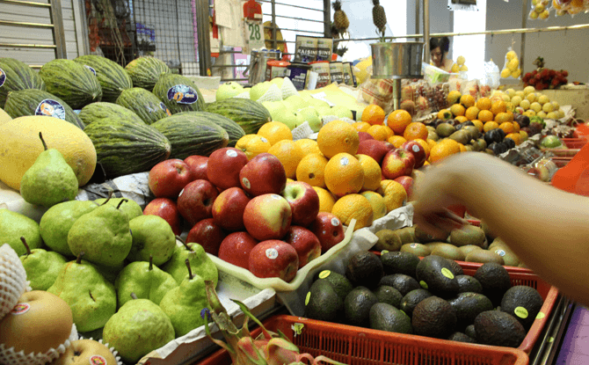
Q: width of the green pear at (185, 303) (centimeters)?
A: About 7.0 centimeters, judging by the image.
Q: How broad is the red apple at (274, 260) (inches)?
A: roughly 2.6 inches
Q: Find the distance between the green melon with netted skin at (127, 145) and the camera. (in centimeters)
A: I'd say 117.8 centimeters.
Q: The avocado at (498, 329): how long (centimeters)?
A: I'd say 8.0 centimeters.
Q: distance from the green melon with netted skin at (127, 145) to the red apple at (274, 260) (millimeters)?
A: They're about 451 millimeters apart.
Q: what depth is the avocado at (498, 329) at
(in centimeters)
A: It's roughly 85.1 centimeters from the lens.
